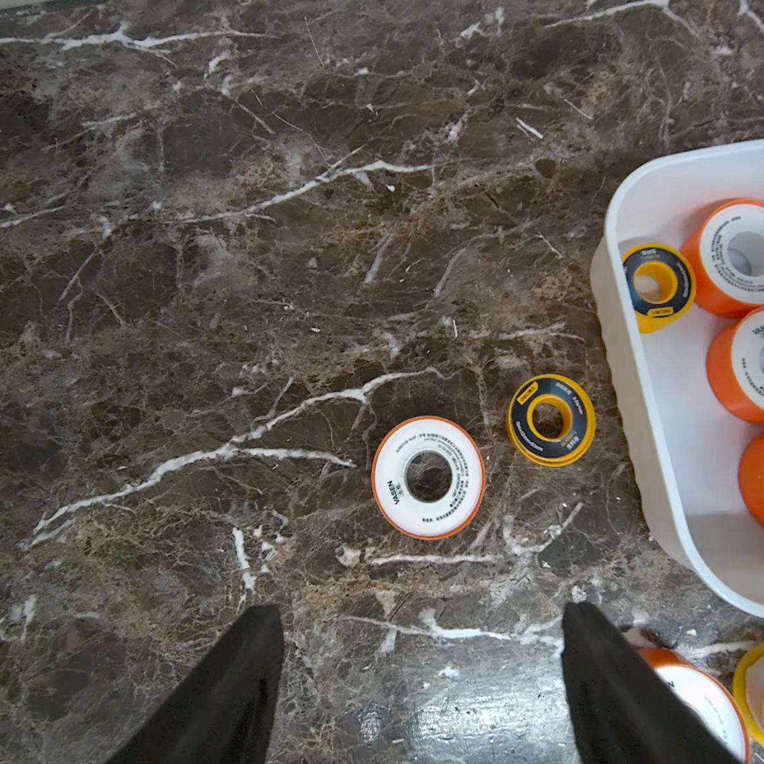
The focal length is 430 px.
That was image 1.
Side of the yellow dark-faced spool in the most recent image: right.
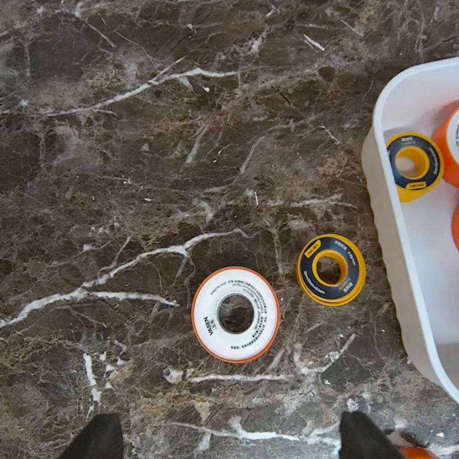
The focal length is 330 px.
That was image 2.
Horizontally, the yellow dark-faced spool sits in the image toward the right.
